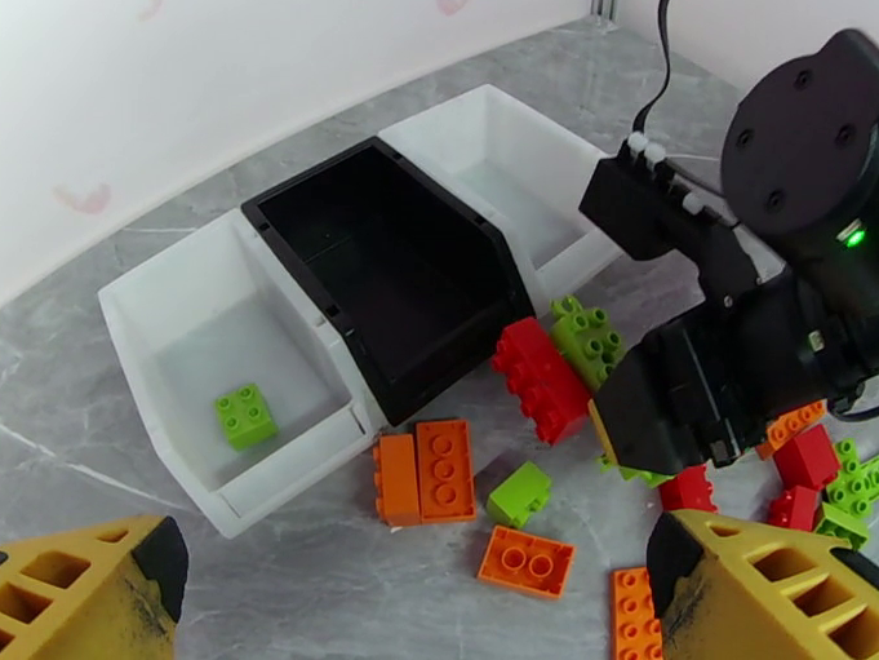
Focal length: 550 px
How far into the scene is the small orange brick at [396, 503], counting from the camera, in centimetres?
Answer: I'd estimate 28.2 centimetres.
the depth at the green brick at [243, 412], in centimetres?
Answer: Its depth is about 33.2 centimetres.
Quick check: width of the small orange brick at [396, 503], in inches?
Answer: 0.9 inches or so.
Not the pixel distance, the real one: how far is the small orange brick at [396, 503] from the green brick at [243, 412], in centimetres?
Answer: 11.9 centimetres or so.
